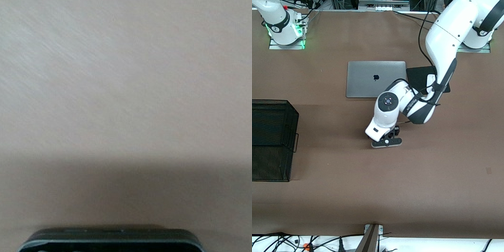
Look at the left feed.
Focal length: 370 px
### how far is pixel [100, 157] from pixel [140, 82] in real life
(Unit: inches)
Best guess: 1.4 in.

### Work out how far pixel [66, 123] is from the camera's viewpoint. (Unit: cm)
I'd estimate 15.2 cm.

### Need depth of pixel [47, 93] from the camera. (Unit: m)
Approximately 0.152 m.

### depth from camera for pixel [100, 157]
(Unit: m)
Pixel [100, 157] sits about 0.153 m away.

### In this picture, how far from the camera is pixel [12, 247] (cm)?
About 15.4 cm from the camera.

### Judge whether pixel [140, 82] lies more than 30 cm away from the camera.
No

